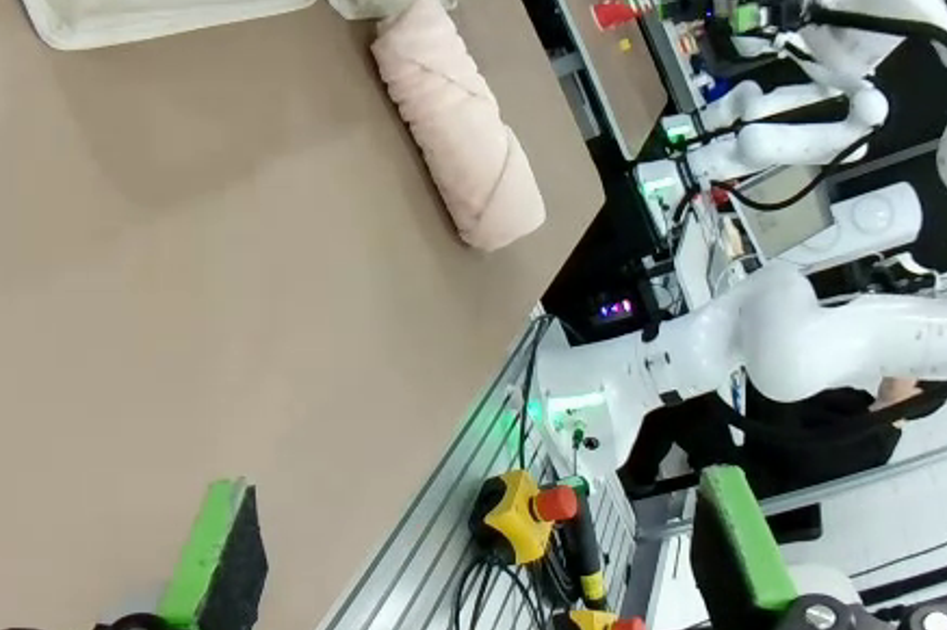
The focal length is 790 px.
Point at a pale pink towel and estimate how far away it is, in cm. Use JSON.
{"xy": [480, 167], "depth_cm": 62.9}
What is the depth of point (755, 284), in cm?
96.0
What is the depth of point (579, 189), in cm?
106.0
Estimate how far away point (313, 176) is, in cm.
51.1
